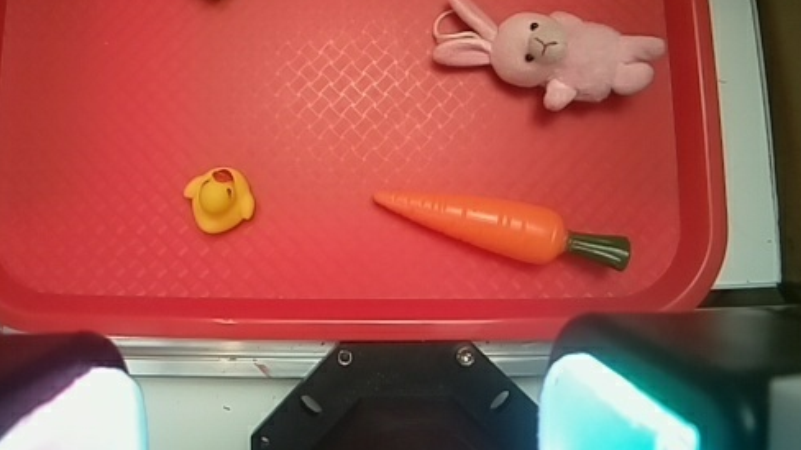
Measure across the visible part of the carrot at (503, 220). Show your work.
Physical span ≈ 2.7 cm
Opposite edges: (499, 254), (506, 201)
Apparent span = √((506 − 499)² + (254 − 201)²) = 53 px
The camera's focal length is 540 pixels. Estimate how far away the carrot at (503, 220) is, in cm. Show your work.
Depth = focal length × physical span ÷ apparent span = 540 × 2.7 ÷ 53 = 27.5 cm
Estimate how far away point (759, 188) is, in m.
0.290
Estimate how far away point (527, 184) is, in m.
0.293
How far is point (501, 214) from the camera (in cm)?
27.0
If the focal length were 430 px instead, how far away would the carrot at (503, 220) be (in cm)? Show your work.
Depth = focal length × physical span ÷ apparent span = 430 × 2.7 ÷ 53 = 21.9 cm
